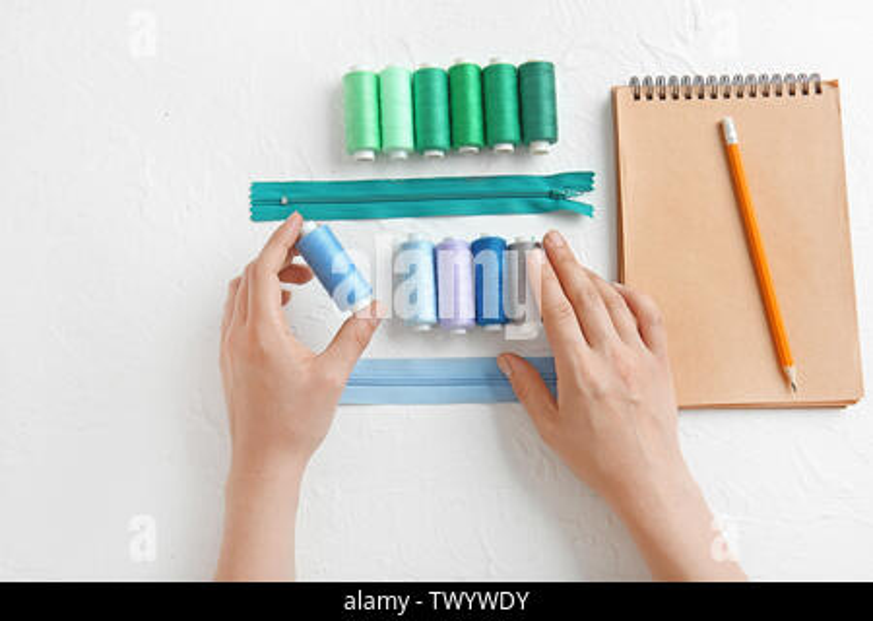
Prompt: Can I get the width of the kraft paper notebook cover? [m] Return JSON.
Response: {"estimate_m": 0.149}

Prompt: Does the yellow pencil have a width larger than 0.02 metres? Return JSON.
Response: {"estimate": false}

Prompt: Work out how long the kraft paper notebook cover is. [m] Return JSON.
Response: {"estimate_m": 0.216}

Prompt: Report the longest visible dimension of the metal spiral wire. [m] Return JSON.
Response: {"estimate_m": 0.122}

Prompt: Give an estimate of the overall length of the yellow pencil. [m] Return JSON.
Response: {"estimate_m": 0.176}

